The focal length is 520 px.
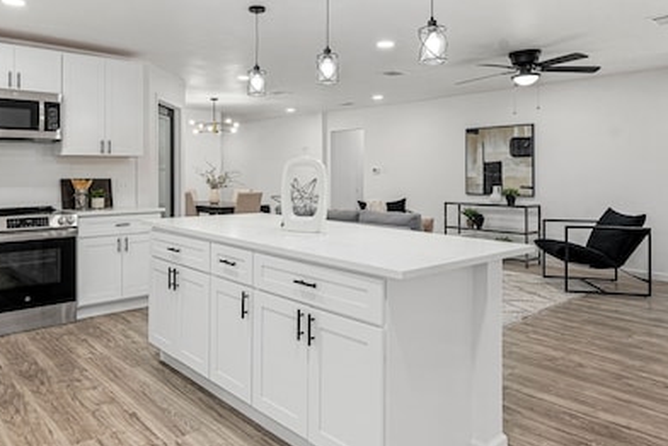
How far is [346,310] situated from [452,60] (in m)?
4.19

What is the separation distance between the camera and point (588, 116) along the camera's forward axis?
6958mm

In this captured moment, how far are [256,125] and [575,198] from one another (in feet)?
21.3

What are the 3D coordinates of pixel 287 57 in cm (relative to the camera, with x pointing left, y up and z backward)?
(49, 171, -515)

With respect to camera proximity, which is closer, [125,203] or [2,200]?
[2,200]

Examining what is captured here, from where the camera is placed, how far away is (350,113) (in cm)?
967

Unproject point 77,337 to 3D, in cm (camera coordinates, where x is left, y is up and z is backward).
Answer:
(198, -88, -383)

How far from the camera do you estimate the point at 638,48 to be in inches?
206

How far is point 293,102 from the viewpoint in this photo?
28.4 ft

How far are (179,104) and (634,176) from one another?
18.4ft

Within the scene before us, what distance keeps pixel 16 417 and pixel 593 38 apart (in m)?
5.27

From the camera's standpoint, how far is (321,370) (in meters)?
2.19

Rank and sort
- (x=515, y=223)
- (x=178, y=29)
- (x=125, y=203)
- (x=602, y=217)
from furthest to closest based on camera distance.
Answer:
(x=515, y=223) → (x=602, y=217) → (x=125, y=203) → (x=178, y=29)

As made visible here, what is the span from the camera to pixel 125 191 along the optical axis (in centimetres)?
506

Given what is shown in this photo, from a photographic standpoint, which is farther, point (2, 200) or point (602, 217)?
point (602, 217)

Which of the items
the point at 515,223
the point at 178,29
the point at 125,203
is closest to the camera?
the point at 178,29

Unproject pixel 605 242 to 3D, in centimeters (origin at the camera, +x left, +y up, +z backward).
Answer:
(-295, -19, -612)

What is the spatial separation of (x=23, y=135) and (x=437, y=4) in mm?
3408

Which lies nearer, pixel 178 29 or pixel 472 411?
pixel 472 411

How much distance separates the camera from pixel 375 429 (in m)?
2.01

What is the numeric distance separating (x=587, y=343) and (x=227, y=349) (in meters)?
2.86

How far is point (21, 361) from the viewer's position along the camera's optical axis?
3.33 m

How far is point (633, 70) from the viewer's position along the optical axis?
646cm
